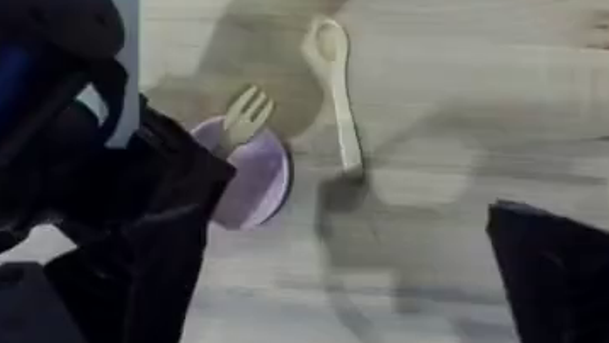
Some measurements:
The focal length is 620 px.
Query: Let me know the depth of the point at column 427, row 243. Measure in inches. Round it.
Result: about 17 in
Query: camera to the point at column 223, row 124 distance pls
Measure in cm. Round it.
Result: about 42 cm
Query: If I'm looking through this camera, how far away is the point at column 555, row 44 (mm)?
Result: about 410 mm
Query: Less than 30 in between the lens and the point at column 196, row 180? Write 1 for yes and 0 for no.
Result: 1
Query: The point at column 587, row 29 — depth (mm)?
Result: about 406 mm
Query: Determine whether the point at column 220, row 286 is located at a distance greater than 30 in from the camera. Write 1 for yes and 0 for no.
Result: 0
